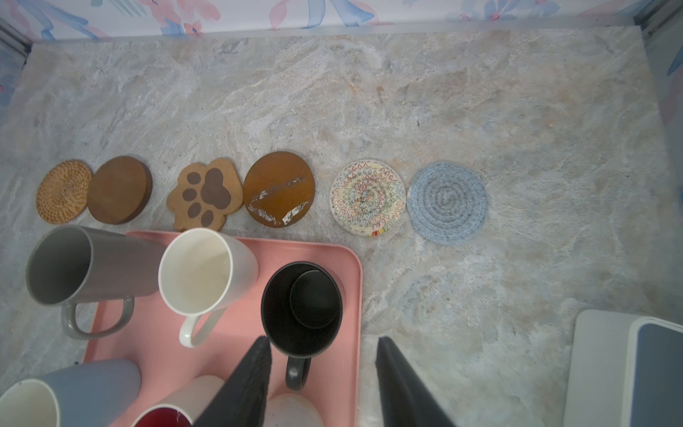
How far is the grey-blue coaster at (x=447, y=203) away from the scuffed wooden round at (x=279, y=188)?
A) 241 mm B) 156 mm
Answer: A
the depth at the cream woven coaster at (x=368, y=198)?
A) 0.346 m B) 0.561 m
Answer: A
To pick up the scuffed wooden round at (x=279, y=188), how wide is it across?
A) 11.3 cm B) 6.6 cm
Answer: A
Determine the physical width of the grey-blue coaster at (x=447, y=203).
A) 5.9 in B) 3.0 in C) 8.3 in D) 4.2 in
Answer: D
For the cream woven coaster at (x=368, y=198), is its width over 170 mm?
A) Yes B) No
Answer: B
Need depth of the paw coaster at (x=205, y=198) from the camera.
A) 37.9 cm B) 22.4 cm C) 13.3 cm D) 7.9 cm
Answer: A
